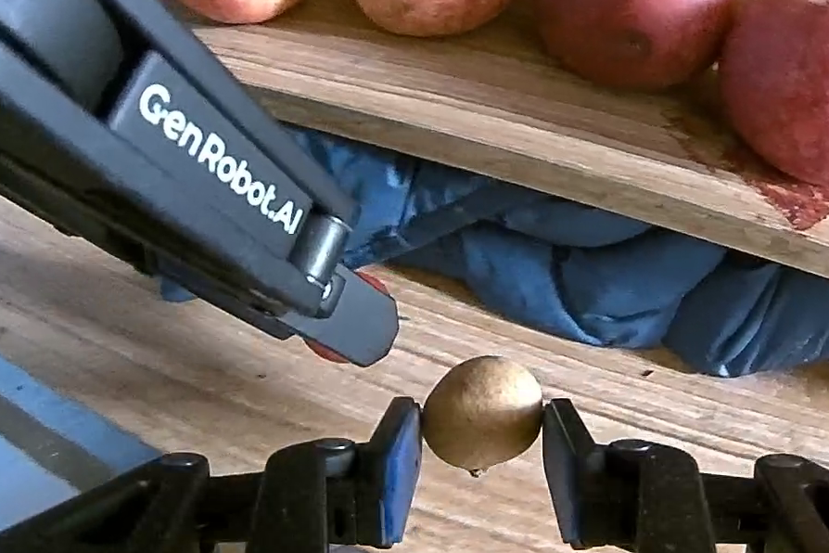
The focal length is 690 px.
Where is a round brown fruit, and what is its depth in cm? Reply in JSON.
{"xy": [481, 414], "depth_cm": 13.8}
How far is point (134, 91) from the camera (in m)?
0.070
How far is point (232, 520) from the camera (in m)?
0.083
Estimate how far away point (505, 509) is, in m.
0.185
